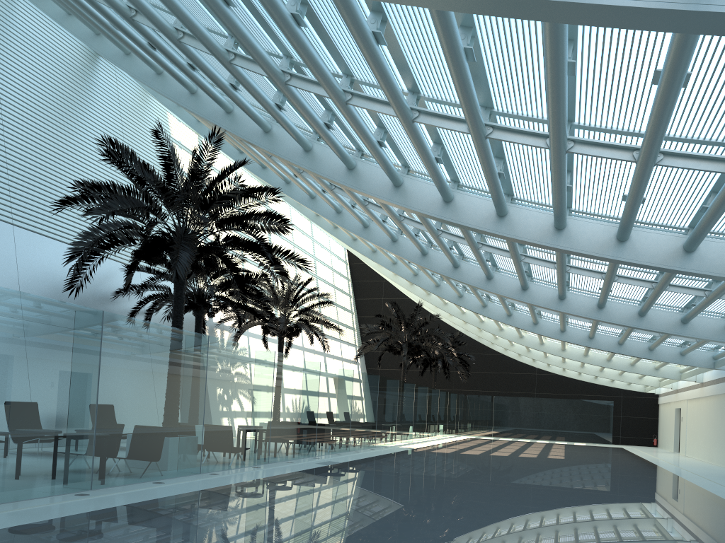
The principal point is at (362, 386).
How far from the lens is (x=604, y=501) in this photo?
11.2 m

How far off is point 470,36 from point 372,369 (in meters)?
37.4

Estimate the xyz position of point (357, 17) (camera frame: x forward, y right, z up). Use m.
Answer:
(5.68, -0.04, 3.40)

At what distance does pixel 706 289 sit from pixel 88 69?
19.5 metres

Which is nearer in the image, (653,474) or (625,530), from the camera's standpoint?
(625,530)

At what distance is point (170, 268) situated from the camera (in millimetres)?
13296

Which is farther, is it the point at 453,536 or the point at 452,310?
the point at 452,310

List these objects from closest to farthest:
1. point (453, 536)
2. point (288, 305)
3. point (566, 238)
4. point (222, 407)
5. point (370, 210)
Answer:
1. point (453, 536)
2. point (566, 238)
3. point (222, 407)
4. point (370, 210)
5. point (288, 305)

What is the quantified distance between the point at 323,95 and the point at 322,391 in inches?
400

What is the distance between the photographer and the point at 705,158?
6.60 meters

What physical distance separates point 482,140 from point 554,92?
5.60ft

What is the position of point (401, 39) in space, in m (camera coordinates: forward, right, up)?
(6.48, 0.41, 3.64)

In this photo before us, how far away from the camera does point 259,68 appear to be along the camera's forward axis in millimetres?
8383

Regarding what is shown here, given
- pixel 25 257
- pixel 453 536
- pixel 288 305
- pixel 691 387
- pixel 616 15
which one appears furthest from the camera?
pixel 691 387

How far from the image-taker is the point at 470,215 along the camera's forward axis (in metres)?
10.3

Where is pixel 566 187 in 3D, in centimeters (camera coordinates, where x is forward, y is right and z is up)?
(821, 272, 265)

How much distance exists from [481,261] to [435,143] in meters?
5.66

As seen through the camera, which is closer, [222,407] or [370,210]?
[222,407]

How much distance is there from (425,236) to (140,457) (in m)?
9.67

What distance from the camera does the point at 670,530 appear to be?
27.8 feet

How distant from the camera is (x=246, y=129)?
11.8 m

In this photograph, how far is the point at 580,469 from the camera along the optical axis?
1826 cm

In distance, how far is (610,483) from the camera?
1454 cm
